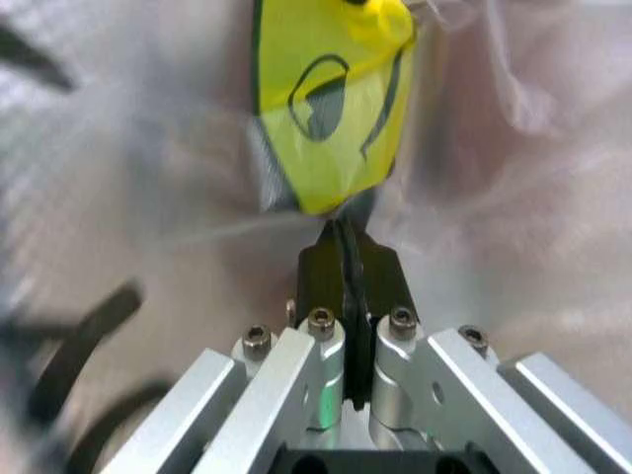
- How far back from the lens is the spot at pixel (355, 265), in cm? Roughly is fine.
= 11
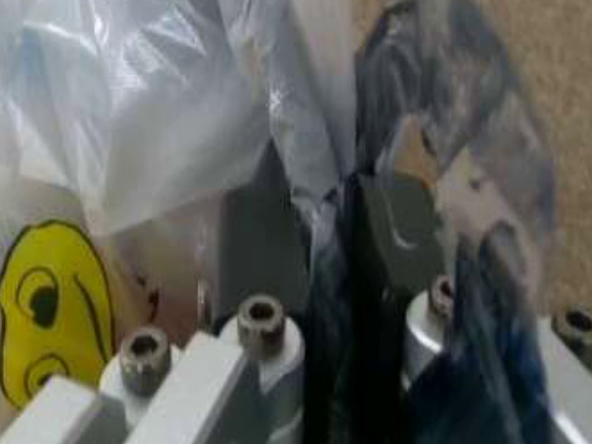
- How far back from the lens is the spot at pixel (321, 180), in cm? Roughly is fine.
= 11
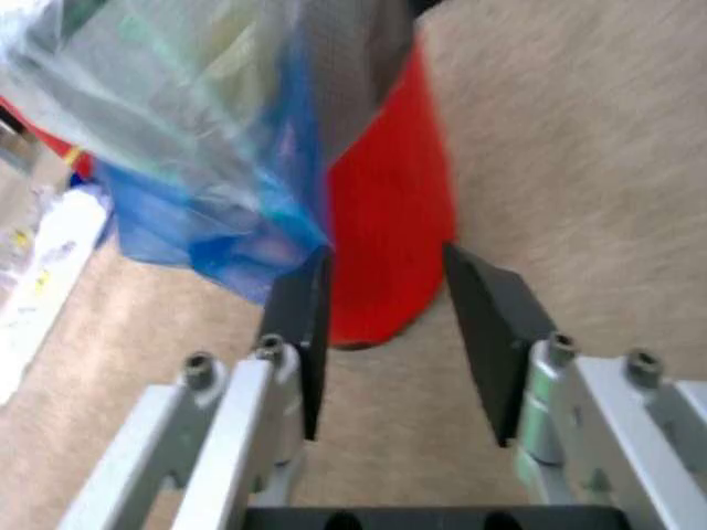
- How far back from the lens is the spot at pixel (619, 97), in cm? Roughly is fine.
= 31
